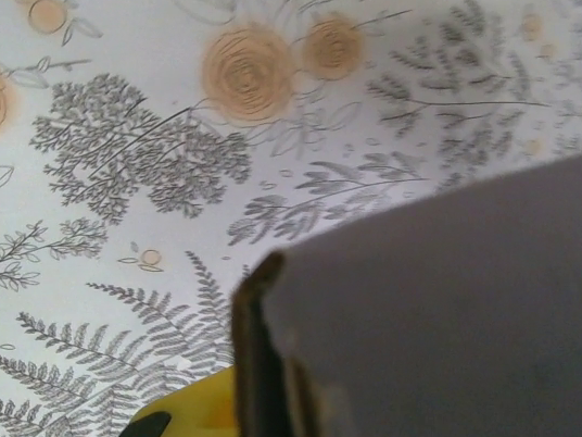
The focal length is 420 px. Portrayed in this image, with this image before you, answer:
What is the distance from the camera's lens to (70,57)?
16.2 centimetres

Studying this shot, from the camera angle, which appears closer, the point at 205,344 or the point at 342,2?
the point at 342,2

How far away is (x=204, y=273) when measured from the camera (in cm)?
20.1

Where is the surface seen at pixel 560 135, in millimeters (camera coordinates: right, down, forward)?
(165, -51, 250)

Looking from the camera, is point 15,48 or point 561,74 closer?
point 15,48

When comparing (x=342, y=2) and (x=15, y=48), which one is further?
(x=342, y=2)

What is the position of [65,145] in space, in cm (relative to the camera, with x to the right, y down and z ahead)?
(-8.9, -2.9, 16.9)

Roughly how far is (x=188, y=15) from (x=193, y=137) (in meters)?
0.049

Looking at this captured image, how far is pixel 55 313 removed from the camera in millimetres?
185

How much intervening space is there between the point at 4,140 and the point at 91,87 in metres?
0.038

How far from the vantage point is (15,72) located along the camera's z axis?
15.8 cm

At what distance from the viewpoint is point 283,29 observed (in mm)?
184

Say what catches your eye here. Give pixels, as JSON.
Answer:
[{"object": "paper box", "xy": [478, 317]}]

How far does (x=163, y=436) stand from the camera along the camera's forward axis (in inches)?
2.48

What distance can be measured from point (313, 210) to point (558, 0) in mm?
182

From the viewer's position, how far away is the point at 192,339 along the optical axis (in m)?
0.208

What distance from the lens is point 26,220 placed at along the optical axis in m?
0.172

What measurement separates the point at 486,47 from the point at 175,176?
17.4 cm
